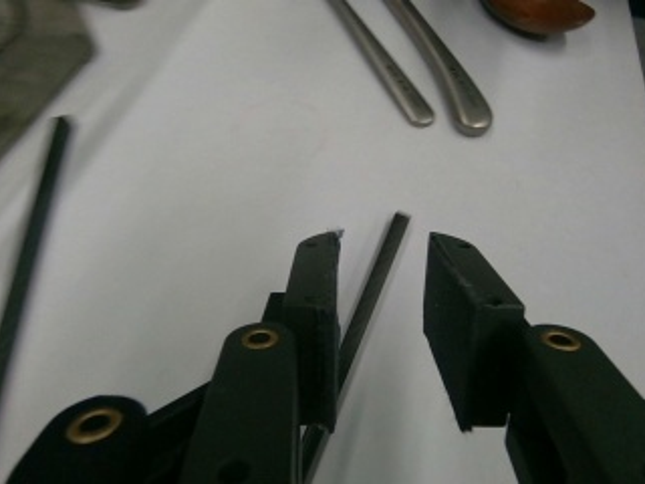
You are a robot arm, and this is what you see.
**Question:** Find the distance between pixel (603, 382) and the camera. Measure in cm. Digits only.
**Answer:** 5.9

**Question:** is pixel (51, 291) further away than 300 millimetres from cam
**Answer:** Nope

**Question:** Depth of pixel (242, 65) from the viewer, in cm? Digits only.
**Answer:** 21.3

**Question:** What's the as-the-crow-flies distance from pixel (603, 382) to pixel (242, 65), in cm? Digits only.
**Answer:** 20.2

